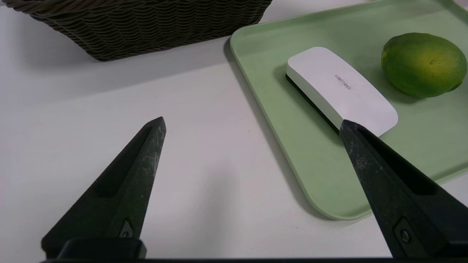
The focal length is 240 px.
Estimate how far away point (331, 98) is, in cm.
24.1
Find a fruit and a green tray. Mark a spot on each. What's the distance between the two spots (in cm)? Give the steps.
Fruit: at (423, 59), depth ≈ 24.1 cm
Green tray: at (353, 29), depth ≈ 34.8 cm
Offset in the image plane ≈ 8.0 cm
Depth offset = 34.8 - 24.1 = 10.7 cm
Straight-line distance = √(offset in the image plane² + depth offset²) = √(8.0² + 10.7²) = 13.4 cm
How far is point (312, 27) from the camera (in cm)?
34.6
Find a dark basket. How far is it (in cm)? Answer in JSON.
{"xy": [119, 28], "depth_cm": 25.4}
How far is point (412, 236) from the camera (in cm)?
7.1
